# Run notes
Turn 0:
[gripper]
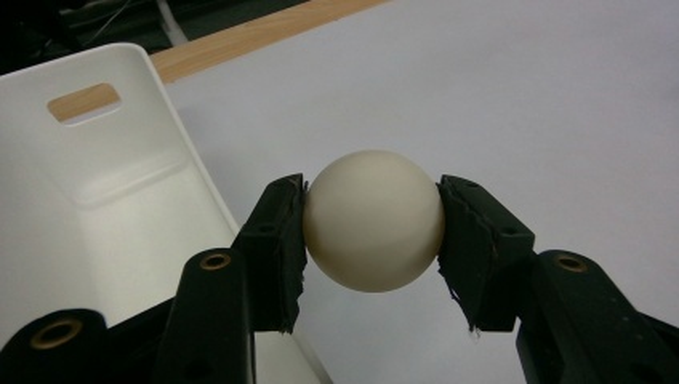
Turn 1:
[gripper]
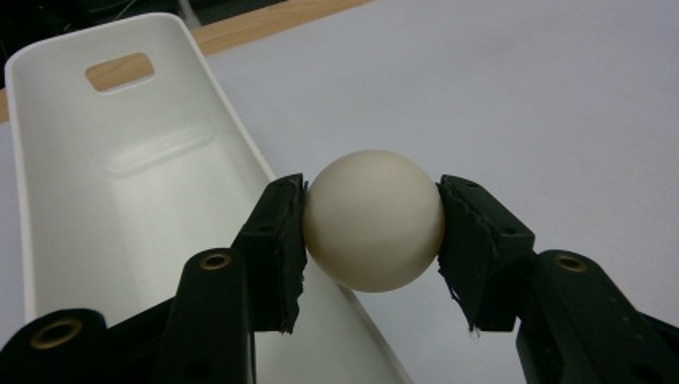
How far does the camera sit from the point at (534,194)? That's 25.3 centimetres.
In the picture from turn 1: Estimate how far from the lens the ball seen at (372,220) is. Depth: 7.5 centimetres.
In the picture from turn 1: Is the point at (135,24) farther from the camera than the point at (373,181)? yes
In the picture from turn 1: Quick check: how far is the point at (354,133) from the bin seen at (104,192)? Roughly 19.4 centimetres.
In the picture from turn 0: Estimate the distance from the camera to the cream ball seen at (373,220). About 7.5 centimetres from the camera.
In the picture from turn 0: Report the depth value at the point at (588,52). The point at (588,52) sits about 36.6 centimetres away.
